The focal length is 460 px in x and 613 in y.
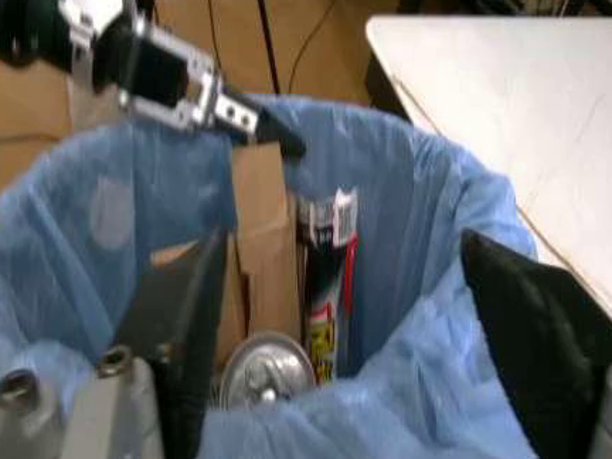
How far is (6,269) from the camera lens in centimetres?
22.7

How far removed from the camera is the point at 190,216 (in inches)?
12.49

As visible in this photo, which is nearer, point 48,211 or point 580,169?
point 48,211

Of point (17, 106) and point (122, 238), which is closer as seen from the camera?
point (122, 238)

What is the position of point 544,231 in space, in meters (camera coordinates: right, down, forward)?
(0.194, 0.002, 0.377)

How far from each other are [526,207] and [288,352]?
0.797ft

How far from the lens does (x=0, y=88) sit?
1.366 meters

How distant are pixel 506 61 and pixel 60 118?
49.73 inches

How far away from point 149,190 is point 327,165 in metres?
0.119

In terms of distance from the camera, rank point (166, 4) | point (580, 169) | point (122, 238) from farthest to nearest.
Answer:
1. point (166, 4)
2. point (580, 169)
3. point (122, 238)

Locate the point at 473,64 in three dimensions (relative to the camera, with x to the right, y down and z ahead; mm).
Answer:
(178, -131, 496)

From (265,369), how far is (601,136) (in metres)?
0.407

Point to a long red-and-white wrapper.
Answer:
[333, 281]

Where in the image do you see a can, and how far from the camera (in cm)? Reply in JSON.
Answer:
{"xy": [262, 369], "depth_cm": 25.0}

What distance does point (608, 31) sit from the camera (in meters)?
0.606

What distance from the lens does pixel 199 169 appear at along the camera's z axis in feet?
1.015

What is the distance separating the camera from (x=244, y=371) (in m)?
0.249

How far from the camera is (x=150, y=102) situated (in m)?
0.277

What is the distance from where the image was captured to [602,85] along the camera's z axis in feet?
1.724
